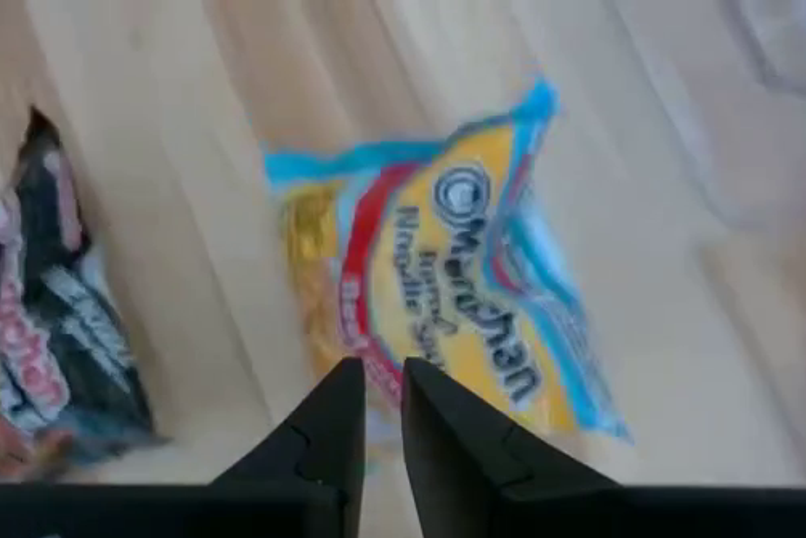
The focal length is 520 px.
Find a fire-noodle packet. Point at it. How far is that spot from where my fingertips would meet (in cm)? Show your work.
Where the fingertips would meet: pixel (381, 380), depth ≈ 10.9 cm
Fire-noodle packet: pixel (431, 280), depth ≈ 18.7 cm
Forward = object depth - fingertip depth = 18.7 - 10.9 = 7.8 cm
Right of the fingertips ≈ 2.6 cm
Down from the fingertips ≈ -2.3 cm
Distance = √(forward² + right² + down²) = √(7.8² + 2.6² + (-2.3)²) = 8.5 cm
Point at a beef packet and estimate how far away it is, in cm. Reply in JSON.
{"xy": [24, 330], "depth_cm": 19.6}
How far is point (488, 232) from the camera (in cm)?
19.0
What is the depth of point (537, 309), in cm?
18.5
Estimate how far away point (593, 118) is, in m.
0.230
